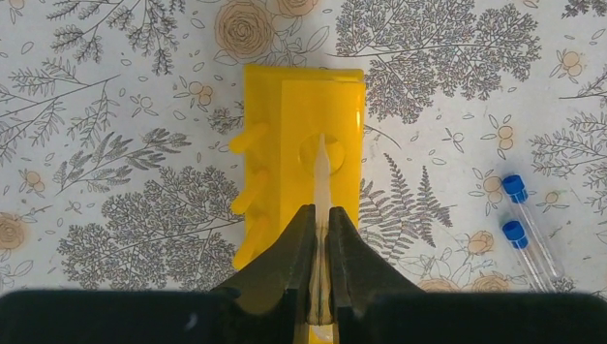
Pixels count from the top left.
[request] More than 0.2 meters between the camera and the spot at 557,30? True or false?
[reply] True.
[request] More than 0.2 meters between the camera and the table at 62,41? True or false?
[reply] True.
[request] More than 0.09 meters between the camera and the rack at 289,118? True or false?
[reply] True.
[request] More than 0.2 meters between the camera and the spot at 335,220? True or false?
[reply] False.
